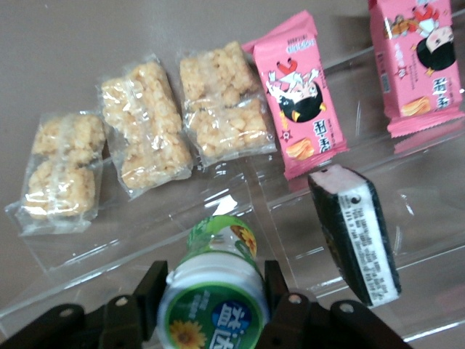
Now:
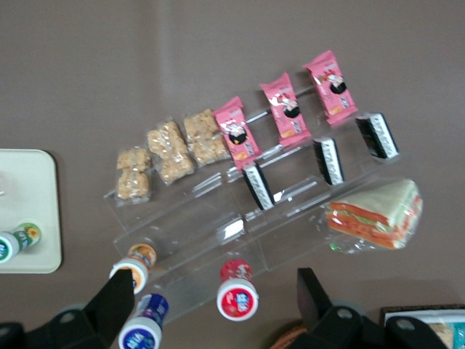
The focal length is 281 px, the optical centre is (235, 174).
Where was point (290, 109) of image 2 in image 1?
[432, 47]
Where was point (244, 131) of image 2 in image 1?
[317, 93]
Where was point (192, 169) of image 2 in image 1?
[188, 169]
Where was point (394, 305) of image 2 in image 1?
out of view
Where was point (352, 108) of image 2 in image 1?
out of view
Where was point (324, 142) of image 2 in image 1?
out of view
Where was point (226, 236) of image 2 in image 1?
hidden
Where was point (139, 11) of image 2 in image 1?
out of view
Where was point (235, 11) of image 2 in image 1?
out of view
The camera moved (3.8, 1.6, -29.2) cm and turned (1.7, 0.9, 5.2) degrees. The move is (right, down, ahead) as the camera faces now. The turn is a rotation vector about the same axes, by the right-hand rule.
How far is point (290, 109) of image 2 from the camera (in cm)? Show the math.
In image 1: (432, 47)
Lens distortion: small
Corrected for the turn = (432, 47) rotated by (-1.7, -0.9, -5.2) degrees = (411, 42)
Parallax in x = 411 - 290 = 121 px
Pixels from centre = 411 - 235 = 176 px
Depth = (focal length * move right - pixels from centre * move ahead) / parallax = (281 * 3.8 - 176 * (-29.2)) / 121 = (1067.8 - (-5139.2)) / 121 = 6207 / 121 = 51.3 cm
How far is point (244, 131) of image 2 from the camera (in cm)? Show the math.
In image 1: (317, 93)
Lens distortion: small
Corrected for the turn = (317, 93) rotated by (-1.7, -0.9, -5.2) degrees = (304, 95)
Parallax in x = 304 - 244 = 60 px
Pixels from centre = 304 - 235 = 69 px
Depth = (focal length * move right - pixels from centre * move ahead) / parallax = (281 * 3.8 - 69 * (-29.2)) / 60 = (1067.8 - (-2014.8)) / 60 = 3082.6 / 60 = 51.4 cm
